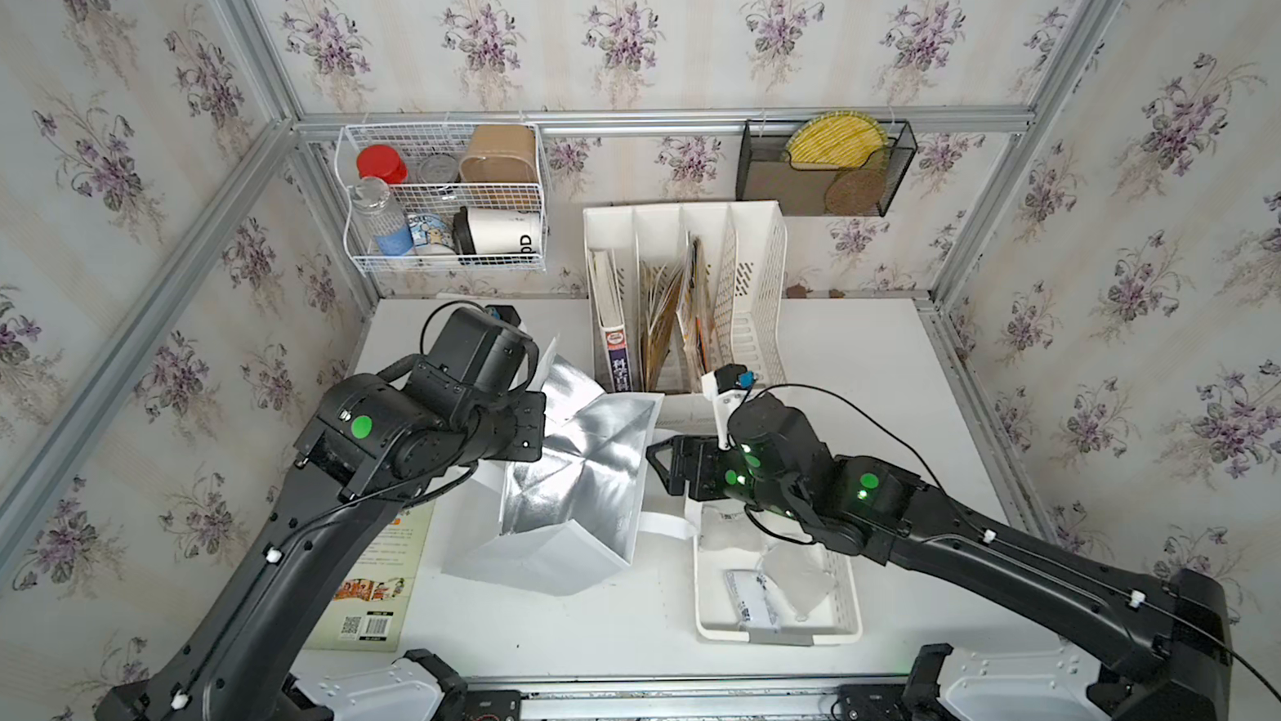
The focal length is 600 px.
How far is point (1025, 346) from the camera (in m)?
1.045
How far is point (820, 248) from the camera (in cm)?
119.2
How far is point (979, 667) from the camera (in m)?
0.604
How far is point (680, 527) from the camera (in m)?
0.709
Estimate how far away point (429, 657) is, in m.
0.687
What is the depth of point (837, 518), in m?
0.514
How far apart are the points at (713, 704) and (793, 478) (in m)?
0.417
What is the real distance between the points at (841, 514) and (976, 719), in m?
0.312
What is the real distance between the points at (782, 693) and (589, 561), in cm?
35.0
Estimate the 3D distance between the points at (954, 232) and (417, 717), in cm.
117.2
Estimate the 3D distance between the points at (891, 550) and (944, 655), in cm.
26.0
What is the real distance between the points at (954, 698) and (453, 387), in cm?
59.9
